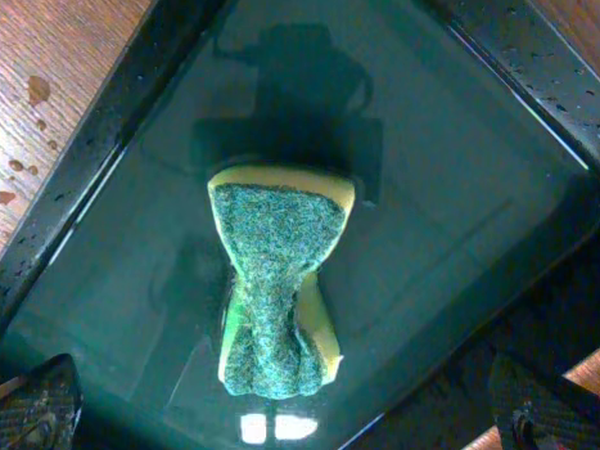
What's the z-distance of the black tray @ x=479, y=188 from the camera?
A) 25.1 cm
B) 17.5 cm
B) 17.5 cm
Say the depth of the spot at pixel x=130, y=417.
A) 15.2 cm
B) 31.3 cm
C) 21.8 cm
C) 21.8 cm
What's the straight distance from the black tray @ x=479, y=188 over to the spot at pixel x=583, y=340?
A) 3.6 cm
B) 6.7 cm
B) 6.7 cm
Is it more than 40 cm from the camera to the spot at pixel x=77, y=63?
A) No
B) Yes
A) No
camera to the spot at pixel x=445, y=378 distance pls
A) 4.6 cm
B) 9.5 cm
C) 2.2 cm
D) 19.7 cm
D) 19.7 cm
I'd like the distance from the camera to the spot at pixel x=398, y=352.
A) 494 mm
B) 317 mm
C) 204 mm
C) 204 mm
